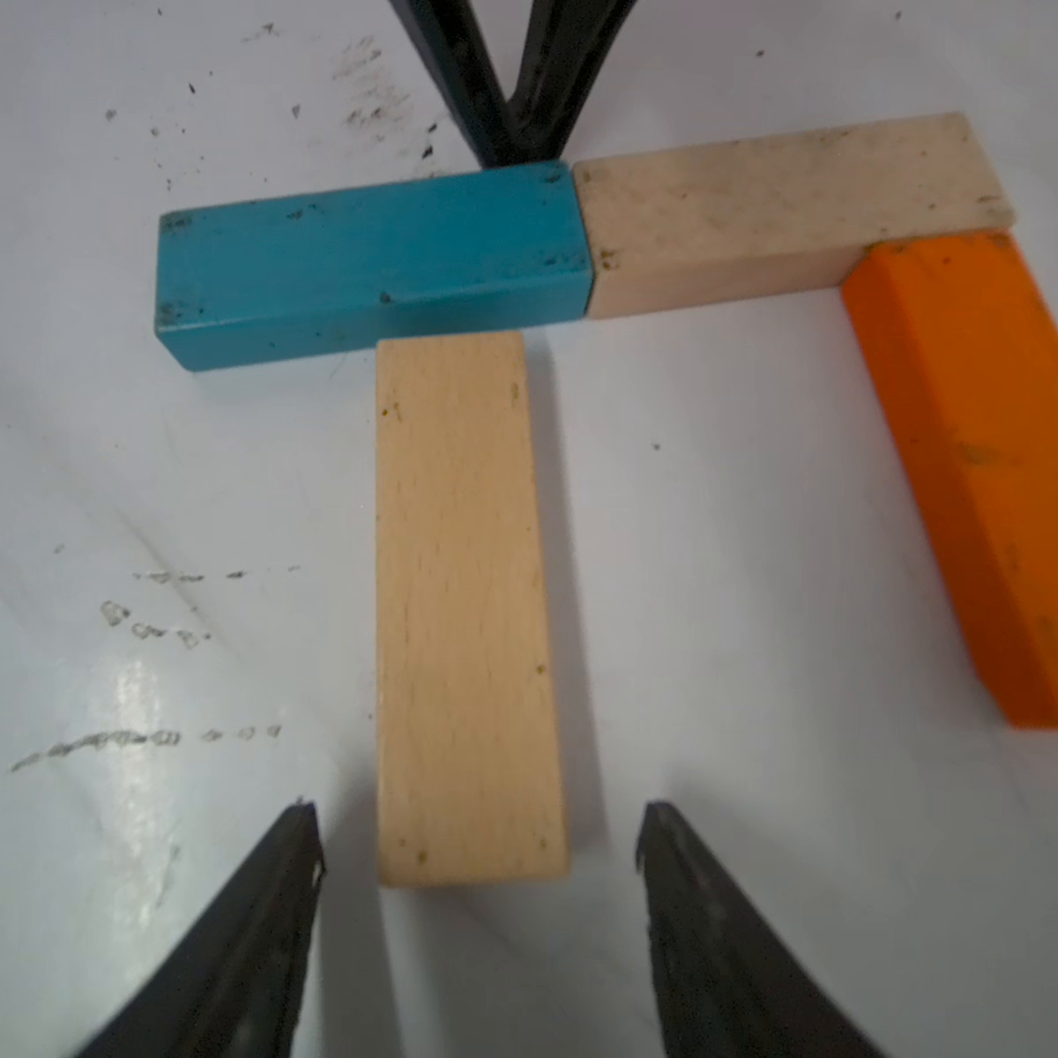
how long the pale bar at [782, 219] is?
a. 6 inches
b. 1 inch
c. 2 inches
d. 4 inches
d
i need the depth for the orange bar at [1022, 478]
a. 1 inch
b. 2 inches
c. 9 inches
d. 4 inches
d
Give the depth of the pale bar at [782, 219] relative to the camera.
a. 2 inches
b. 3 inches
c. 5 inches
c
